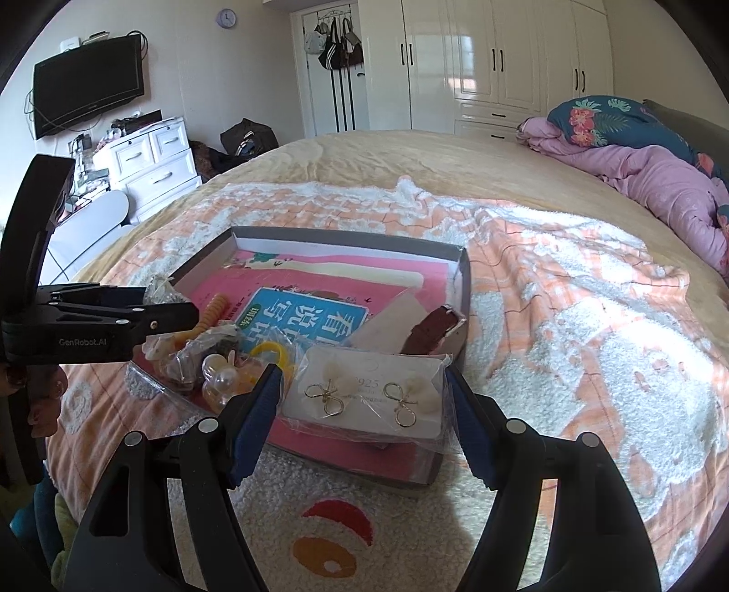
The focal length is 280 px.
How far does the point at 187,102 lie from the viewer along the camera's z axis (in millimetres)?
1333

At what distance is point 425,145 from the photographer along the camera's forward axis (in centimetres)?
94.3

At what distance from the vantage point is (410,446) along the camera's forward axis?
6.13 inches

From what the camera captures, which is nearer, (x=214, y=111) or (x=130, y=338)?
(x=130, y=338)

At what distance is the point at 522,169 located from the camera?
0.713 m

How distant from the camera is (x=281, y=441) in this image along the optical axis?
0.528 feet

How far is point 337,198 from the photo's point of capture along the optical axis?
48.8 cm

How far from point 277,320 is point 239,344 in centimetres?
4.2

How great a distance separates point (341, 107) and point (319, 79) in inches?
18.55

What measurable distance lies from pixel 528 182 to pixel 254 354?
734 millimetres

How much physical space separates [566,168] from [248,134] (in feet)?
7.105

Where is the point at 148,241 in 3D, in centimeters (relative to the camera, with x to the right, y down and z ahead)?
(-42.6, -11.7, 43.1)

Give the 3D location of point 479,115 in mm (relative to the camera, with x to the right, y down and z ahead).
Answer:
(1018, -1599, 1881)

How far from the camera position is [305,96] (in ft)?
8.659

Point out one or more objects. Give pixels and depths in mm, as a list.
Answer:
- earring card (364, 394): 102 mm

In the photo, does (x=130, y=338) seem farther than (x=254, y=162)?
No

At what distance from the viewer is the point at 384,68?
1.835 meters

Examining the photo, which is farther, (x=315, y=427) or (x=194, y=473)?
(x=315, y=427)
